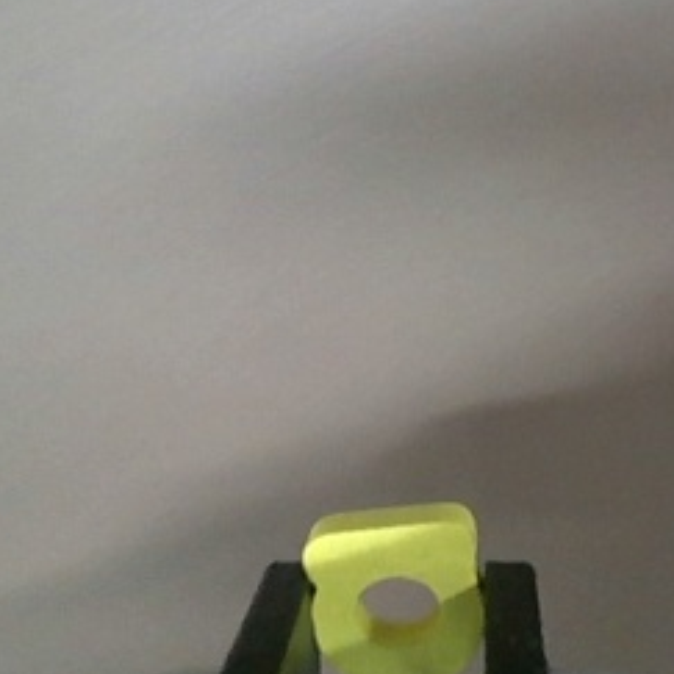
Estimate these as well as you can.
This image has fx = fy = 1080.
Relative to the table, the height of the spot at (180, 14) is 0 in.
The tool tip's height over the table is 2 in.
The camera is 8 in above the table.
